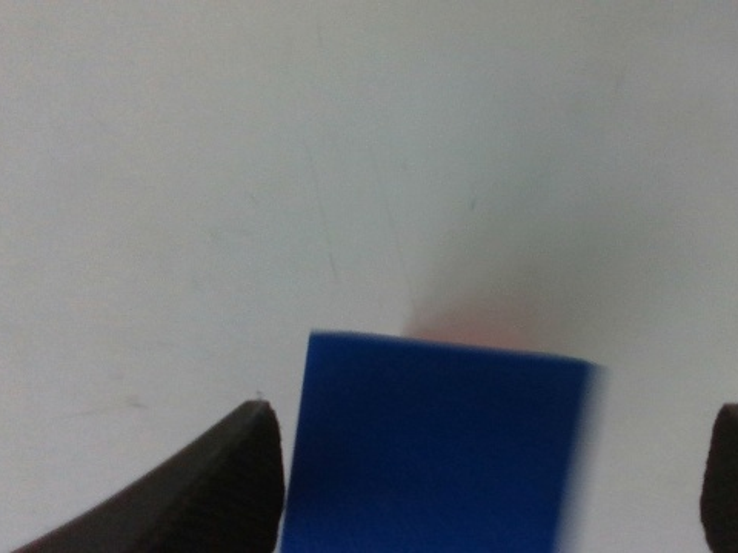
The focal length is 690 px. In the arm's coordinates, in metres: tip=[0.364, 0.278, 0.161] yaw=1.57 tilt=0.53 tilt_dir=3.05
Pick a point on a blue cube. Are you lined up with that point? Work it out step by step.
Blue cube: pixel (438, 450)
Spot straight below the gripper: (476, 459)
Error right in the image ≈ -0.007 m
Error up in the image ≈ 0.002 m
Image right, in the arm's axes = (cos(yaw), sin(yaw)) = (cos(1.57), sin(1.57)) = (0.001, 1.000)
Image up, in the arm's axes = (-sin(yaw), cos(yaw)) = (-1.000, 0.001)
Move = error right · image right + error up · image up = -0.007 · (0.001, 1.000) + 0.002 · (-1.000, 0.001) = (-0.002, -0.007) m
Goal = tip + move = (0.364, 0.278) + (-0.002, -0.007) = (0.362, 0.271) m
Length of the move = √((-0.002)² + (-0.007)²) = 0.007 m
Lined up (within 0.02 m)? 0.007 < 0.02, so yes
